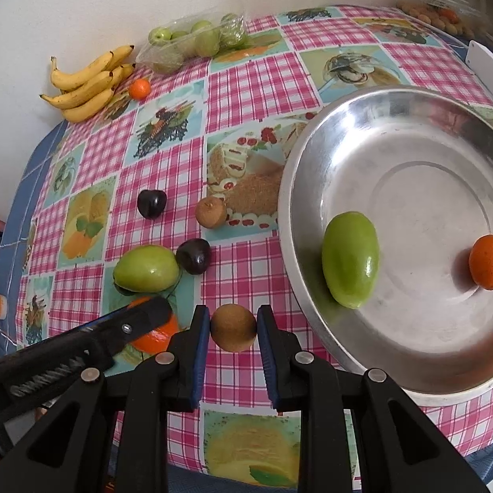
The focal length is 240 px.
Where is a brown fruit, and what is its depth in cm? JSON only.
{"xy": [233, 328], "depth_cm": 11.6}
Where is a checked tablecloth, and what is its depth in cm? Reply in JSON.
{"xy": [243, 96], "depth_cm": 23.6}
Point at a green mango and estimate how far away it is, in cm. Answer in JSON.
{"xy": [350, 269], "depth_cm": 12.3}
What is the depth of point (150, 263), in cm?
16.9
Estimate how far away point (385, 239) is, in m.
0.145
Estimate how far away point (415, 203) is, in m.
0.140
